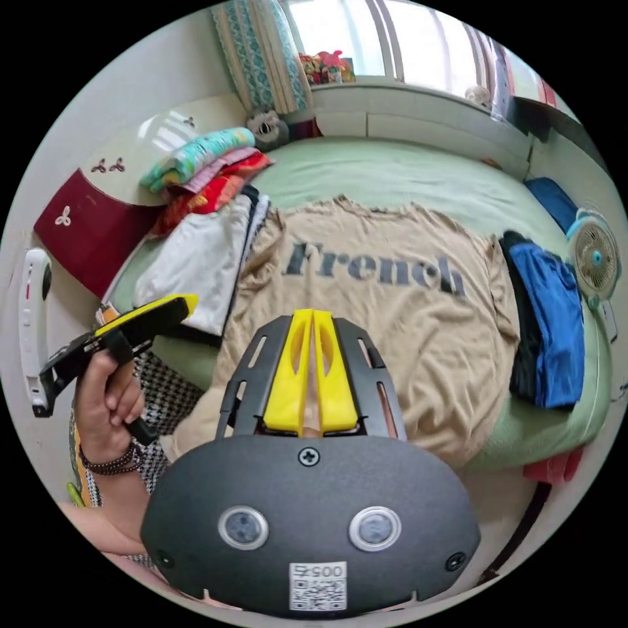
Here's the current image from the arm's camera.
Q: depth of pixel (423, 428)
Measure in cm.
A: It's roughly 24 cm from the lens.
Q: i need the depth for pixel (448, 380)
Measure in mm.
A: Roughly 255 mm from the viewpoint.
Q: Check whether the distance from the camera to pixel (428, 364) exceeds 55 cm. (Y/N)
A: N.
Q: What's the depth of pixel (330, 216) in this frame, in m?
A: Maybe 0.49 m.
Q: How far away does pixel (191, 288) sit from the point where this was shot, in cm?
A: The camera is 39 cm from pixel (191, 288).
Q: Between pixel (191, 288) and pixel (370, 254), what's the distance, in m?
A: Approximately 0.45 m.
